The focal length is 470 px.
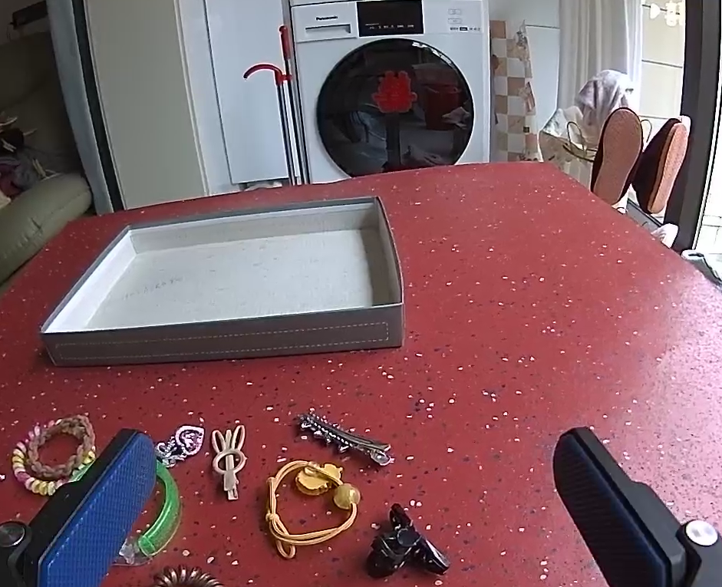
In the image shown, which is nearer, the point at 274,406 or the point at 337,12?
the point at 274,406

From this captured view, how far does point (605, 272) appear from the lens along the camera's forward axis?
1.322 feet

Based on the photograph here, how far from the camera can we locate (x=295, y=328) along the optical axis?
323mm

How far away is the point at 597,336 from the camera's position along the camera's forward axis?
32.6 cm

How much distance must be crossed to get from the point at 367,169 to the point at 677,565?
150.8 cm

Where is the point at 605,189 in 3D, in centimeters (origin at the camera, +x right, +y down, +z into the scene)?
(58.3, -24.7, 99.8)

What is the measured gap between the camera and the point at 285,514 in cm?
22.6

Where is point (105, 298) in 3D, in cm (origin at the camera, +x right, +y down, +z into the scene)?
(-25.6, 0.4, 42.5)

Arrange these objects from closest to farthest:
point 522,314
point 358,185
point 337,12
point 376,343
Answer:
point 376,343
point 522,314
point 358,185
point 337,12

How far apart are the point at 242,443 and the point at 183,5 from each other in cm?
118.3

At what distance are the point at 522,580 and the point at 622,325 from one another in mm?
229

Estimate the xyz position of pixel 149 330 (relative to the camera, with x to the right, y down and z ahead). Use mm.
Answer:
(-153, 27, 317)

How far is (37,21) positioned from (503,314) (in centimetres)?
231.0

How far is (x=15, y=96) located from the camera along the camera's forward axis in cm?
125.0

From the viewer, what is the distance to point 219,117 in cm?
140.7

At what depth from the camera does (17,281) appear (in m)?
0.491

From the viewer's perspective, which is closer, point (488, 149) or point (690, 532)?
point (690, 532)

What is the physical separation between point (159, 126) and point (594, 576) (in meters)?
1.275

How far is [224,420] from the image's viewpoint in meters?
0.285

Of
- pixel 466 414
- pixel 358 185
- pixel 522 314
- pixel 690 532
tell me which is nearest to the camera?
pixel 690 532

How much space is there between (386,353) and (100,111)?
1173mm

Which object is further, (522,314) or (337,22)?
(337,22)

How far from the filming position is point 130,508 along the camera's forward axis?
0.295ft
